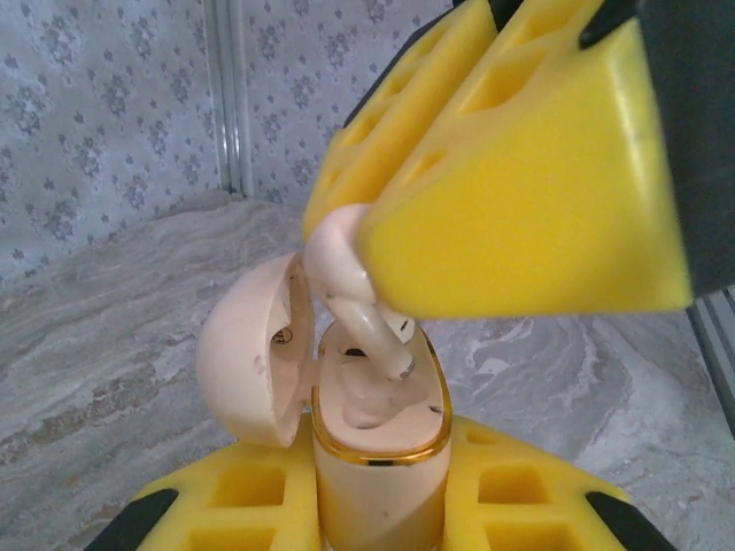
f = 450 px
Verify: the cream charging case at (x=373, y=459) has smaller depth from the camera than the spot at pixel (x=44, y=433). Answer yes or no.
Yes
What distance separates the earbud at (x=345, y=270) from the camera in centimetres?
About 6.1 cm
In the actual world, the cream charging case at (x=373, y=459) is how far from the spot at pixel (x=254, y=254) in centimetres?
About 54.1 cm
